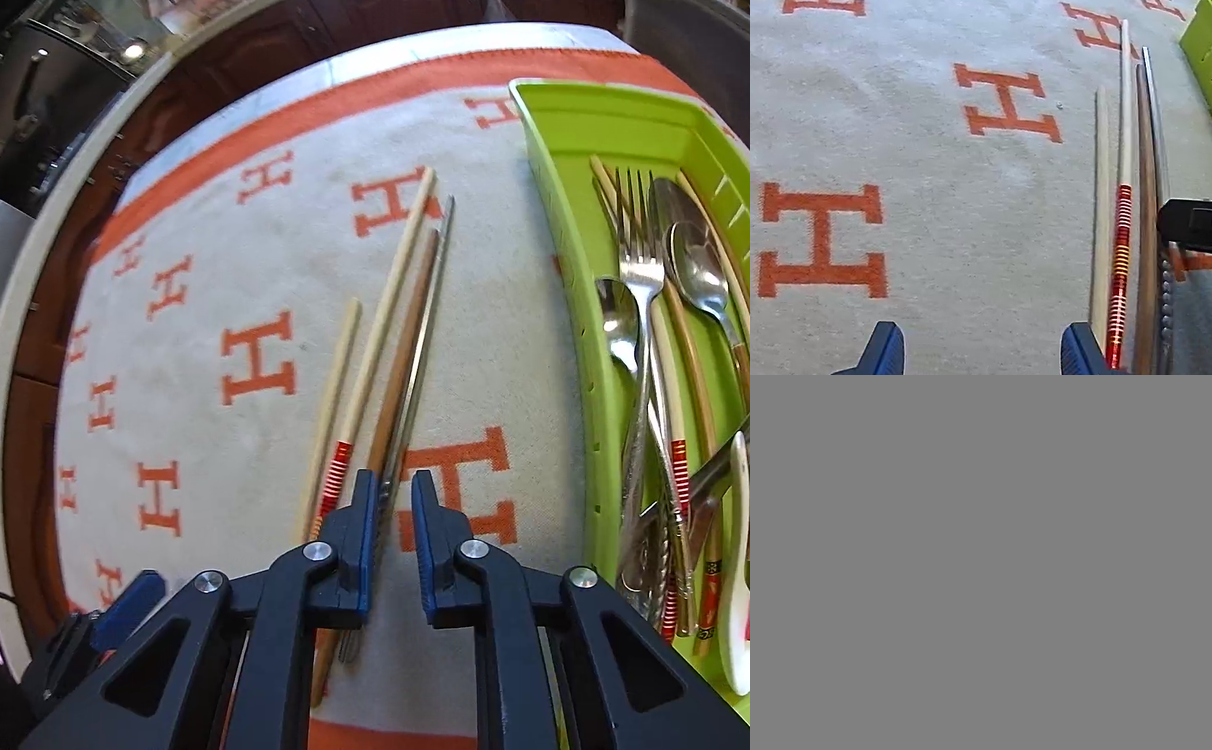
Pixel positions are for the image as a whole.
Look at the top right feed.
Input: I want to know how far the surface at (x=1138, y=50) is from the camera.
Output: 11 inches
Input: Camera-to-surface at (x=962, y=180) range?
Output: 7 inches
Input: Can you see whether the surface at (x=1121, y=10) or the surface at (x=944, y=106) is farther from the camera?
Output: the surface at (x=1121, y=10)
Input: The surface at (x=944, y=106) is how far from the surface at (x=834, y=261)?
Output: 3 inches
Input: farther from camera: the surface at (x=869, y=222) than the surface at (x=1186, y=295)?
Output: no
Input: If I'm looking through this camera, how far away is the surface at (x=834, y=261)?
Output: 6 inches
